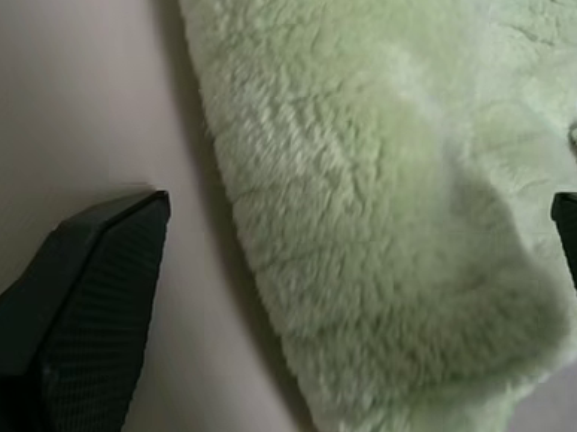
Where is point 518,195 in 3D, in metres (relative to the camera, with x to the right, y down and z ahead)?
(0.049, -0.004, 0.126)

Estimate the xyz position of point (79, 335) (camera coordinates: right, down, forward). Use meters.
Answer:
(-0.023, 0.013, 0.068)

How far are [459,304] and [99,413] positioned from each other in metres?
0.055

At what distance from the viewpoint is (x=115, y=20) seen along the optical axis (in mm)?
105

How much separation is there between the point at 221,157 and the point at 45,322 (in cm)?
4.6

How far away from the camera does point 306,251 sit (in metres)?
0.095

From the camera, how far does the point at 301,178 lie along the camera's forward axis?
9.3 centimetres

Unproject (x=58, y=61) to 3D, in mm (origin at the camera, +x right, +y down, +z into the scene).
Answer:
(-38, -26, 96)

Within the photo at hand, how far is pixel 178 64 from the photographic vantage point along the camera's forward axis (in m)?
0.111

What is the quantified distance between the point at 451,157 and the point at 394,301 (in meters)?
0.030

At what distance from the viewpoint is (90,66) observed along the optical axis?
0.326 feet

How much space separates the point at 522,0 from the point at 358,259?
0.088 meters

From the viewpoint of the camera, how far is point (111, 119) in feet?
0.325

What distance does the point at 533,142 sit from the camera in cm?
14.6

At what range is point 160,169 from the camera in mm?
102

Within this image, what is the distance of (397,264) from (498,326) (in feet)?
0.064

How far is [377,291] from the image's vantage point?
0.301 ft

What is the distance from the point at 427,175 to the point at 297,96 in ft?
0.082
